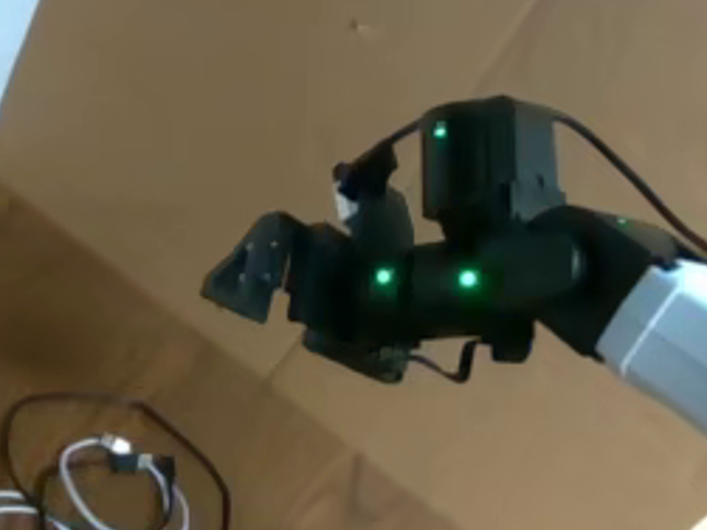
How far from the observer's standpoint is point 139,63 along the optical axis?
89.9 centimetres

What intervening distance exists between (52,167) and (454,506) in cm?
55.9

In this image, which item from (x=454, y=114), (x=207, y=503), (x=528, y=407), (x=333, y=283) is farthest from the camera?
(x=528, y=407)

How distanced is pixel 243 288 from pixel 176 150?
0.41 meters

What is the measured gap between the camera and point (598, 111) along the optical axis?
2.704 ft

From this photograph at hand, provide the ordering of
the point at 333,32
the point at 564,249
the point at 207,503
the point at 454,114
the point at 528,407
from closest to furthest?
the point at 564,249 < the point at 454,114 < the point at 207,503 < the point at 333,32 < the point at 528,407

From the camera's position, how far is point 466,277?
496 mm

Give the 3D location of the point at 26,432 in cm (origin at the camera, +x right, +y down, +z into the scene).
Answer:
(-27.4, 14.0, 73.0)

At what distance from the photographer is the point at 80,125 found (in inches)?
36.88

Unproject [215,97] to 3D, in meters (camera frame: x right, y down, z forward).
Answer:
(-0.137, -0.163, 0.893)

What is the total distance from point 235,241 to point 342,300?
1.324 feet

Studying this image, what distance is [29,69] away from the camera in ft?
3.04

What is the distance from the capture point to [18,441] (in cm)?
71.9

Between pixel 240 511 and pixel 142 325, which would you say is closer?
pixel 240 511

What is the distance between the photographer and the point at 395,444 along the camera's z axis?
0.97 metres

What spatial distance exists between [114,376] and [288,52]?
1.136 ft

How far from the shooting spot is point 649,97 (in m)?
0.81

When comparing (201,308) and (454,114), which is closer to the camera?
(454,114)

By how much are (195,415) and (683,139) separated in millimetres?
492

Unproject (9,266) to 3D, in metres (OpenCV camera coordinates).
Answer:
(-0.347, 0.001, 0.884)

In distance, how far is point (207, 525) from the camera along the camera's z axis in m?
0.77

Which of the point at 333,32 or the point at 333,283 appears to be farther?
the point at 333,32

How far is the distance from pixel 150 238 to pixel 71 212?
0.316 ft
